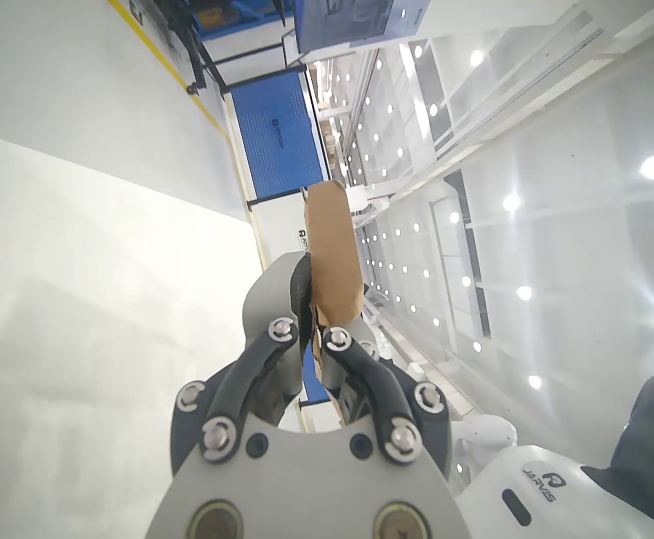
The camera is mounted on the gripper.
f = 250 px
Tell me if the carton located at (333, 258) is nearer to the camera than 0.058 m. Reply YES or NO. NO
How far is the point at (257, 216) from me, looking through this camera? In camera coordinates, the point at (257, 216) has a depth of 3.27 m.
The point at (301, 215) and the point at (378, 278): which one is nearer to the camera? From the camera's viewpoint, the closer of the point at (301, 215) and the point at (378, 278) is the point at (301, 215).
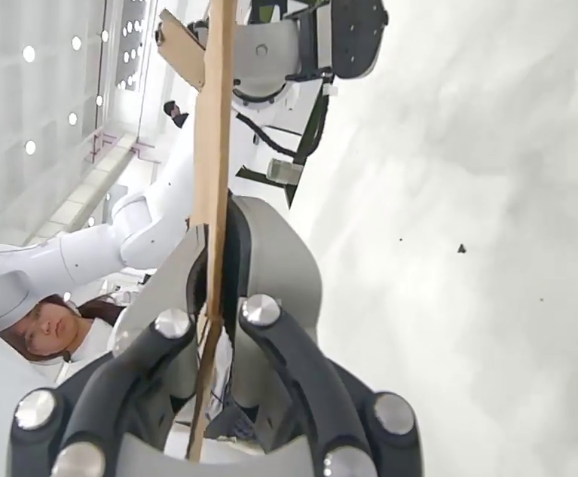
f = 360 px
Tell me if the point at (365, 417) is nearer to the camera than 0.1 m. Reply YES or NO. YES
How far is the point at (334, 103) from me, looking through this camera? In camera coordinates, the point at (334, 103) has a depth of 0.62 m.
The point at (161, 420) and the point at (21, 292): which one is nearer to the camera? From the camera's viewpoint, the closer of the point at (161, 420) and the point at (21, 292) is the point at (161, 420).
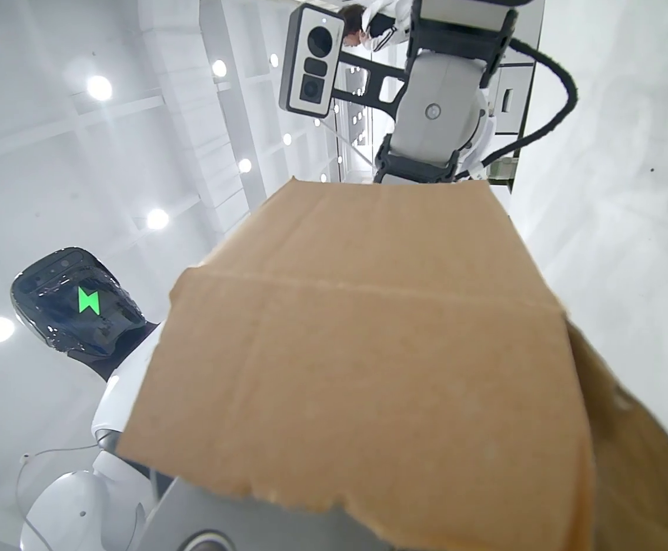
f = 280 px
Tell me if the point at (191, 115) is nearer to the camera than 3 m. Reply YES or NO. NO
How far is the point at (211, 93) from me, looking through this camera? In camera coordinates, the point at (211, 93) has a depth of 4.22 m.
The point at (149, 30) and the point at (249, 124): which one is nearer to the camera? From the camera's viewpoint, the closer of the point at (149, 30) and the point at (249, 124) is the point at (149, 30).
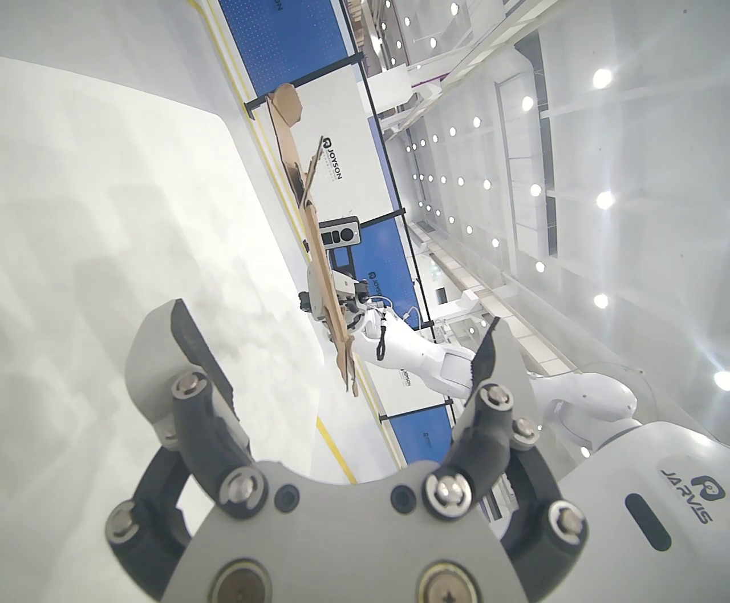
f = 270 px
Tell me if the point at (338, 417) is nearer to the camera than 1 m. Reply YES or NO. NO
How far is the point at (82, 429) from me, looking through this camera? In camera coordinates, the point at (82, 429) has a depth of 0.16 m.
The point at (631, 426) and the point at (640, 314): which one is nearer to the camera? From the camera's viewpoint, the closer of the point at (631, 426) and the point at (640, 314) is the point at (631, 426).
